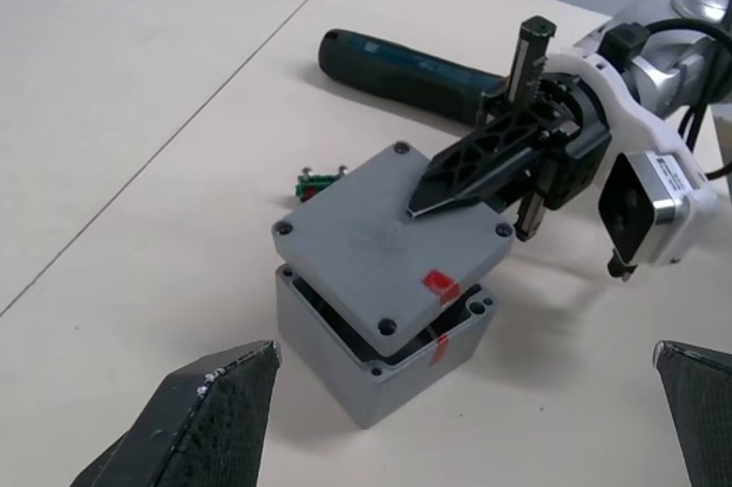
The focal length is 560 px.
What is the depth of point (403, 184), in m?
0.243
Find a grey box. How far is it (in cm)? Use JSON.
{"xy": [369, 256], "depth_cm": 22.3}
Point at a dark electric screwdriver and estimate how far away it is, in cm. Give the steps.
Position in the image: (373, 66)
Edges: (400, 100), (415, 51)
Size in pixels = √((415 - 400)² + (100 - 51)²) = 51 px
Real size ≈ 3.6 cm
Depth = focal length × real size / size in pixels = 560 × 3.6 / 51 = 39.5 cm
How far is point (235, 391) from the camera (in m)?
0.080
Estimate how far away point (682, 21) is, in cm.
28.2
